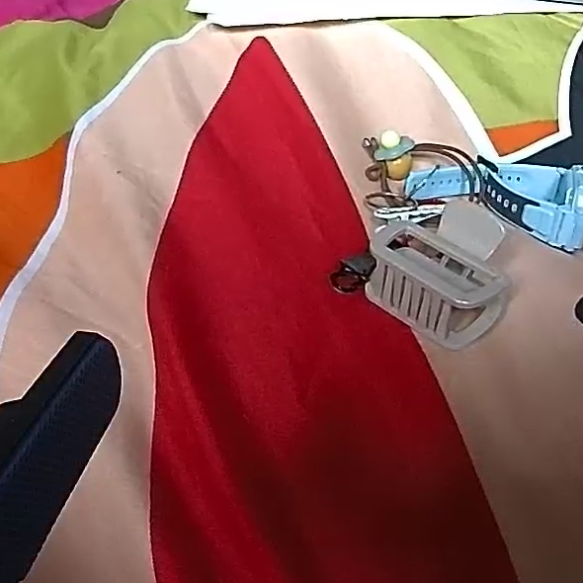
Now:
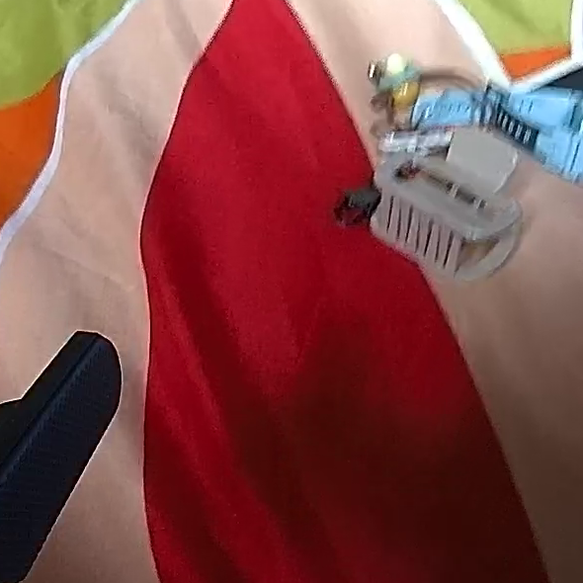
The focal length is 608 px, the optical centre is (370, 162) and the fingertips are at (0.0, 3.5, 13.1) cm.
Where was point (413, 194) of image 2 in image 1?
[407, 262]
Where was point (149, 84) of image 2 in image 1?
[155, 149]
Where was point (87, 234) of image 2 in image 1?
[96, 295]
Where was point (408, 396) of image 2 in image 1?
[402, 453]
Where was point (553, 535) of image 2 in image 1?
[538, 581]
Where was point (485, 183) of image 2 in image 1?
[475, 252]
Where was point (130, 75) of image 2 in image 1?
[137, 139]
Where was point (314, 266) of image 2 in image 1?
[314, 331]
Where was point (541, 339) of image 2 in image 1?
[527, 401]
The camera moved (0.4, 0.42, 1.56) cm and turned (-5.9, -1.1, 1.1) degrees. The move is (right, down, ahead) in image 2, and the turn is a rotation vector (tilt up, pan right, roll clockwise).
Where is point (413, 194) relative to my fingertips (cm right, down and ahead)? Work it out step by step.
In image 1: (407, 262)
Lens distortion: small
Corrected for the turn = (407, 262) rotated by (5.9, 1.1, -1.1) degrees = (420, 198)
Shift in x = 420 − 413 = 7 px, too small to triangulate
Estimated depth ≈ 24.0 cm
Right of the camera = (x − centre x) × depth / focal length = (413 − 370) × 24.0 / 608 = 1.7 cm
Down from the camera = (y − centre y) × depth / focal length = (194 − 162) × 24.0 / 608 = 1.3 cm
Offset = (right, down, depth) − fingertips = (1.7, 1.3, 24.0) − (0.0, 3.5, 13.1) = (1.7, -2.2, 10.9) cm
Would the fingertips close on that exact spot? no
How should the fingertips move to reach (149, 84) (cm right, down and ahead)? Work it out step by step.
In image 1: (155, 149)
Lens distortion: large, but it mostly cancels out here
Corrected for the turn = (155, 149) rotated by (5.9, 1.1, -1.1) degrees = (166, 90)
Shift in x = 166 − 149 = 17 px
Pixels from centre = 166 − 370 = -204 px
Depth = (focal length × move right − pixels from centre × move ahead) / shift = (608 × 0.4 − (-204) × 1.56) / 17 = (243.2 − (-318.24)) / 17 = 561.44 / 17 = 33.0 cm
Right of the camera ≈ -12.6 cm
Down from the camera ≈ -4.5 cm
Offset = (right, down, depth) − fingertips = (-12.6, -4.5, 33.0) − (0.0, 3.5, 13.1) = (-12.6, -8.0, 19.9) cm
Would the fingertips close on that exact spot? no
